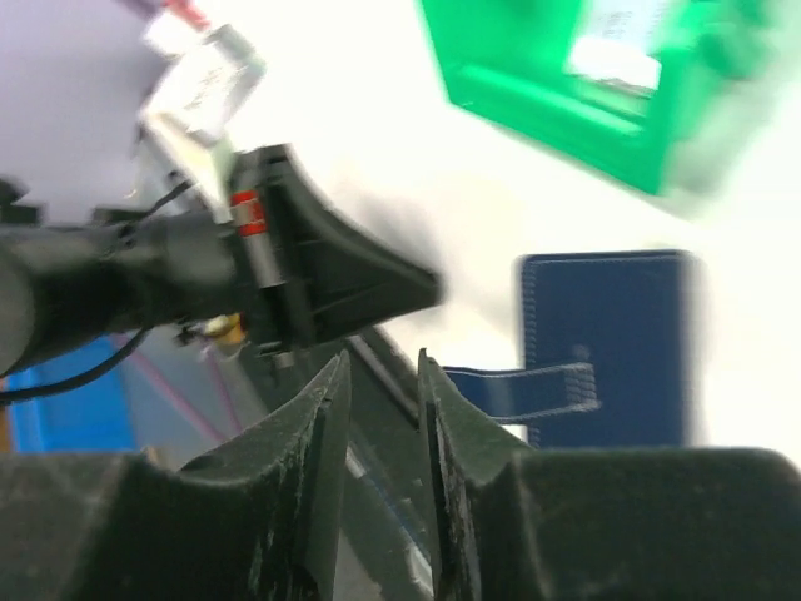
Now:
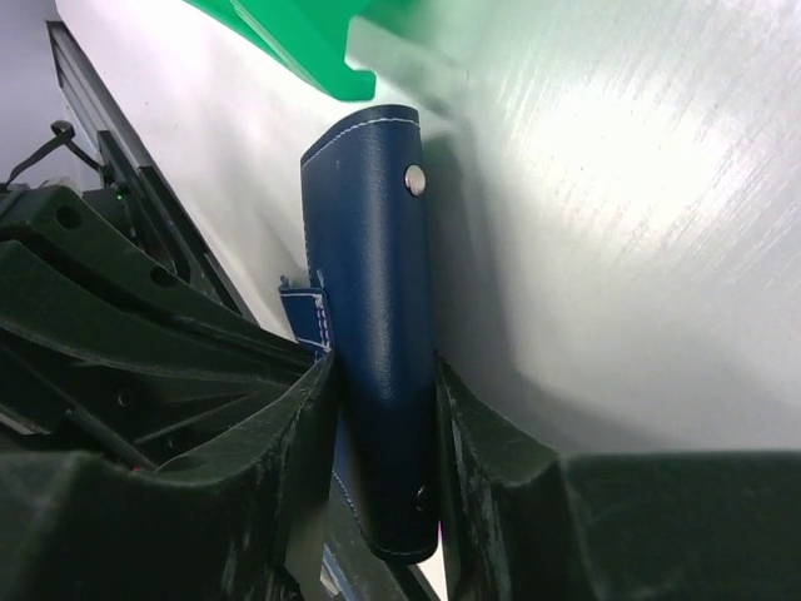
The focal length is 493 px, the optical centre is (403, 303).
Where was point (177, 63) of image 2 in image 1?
[366, 146]
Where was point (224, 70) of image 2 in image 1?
[435, 160]
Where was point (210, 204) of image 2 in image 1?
hidden
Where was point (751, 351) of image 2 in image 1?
out of view
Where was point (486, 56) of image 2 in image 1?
[711, 187]
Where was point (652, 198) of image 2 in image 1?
out of view
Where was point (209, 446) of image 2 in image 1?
on the gripper
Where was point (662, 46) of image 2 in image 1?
out of view
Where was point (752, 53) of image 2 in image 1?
out of view
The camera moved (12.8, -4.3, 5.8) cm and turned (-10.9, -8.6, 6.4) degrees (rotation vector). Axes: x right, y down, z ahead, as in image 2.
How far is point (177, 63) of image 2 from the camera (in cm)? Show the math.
Same point in image 1: (366, 146)
Lens distortion: small
Corrected for the turn = (366, 146) rotated by (10.9, 8.6, -6.4) degrees = (416, 37)
Parallax in x = 416 − 177 = 239 px
Pixels from centre = 416 − 403 = 13 px
Depth = (focal length × move right − pixels from centre × move ahead) / parallax = (493 × 12.8 − 13 × 5.8) / 239 = (6310.4 − 75.4) / 239 = 6235 / 239 = 26.1 cm
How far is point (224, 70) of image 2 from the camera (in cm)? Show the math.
Same point in image 1: (435, 160)
Lens distortion: small
Corrected for the turn = (435, 160) rotated by (10.9, 8.6, -6.4) degrees = (493, 39)
Parallax in x = 493 − 224 = 269 px
Pixels from centre = 493 − 403 = 90 px
Depth = (focal length × move right − pixels from centre × move ahead) / parallax = (493 × 12.8 − 90 × 5.8) / 269 = (6310.4 − 522) / 269 = 5788.4 / 269 = 21.5 cm
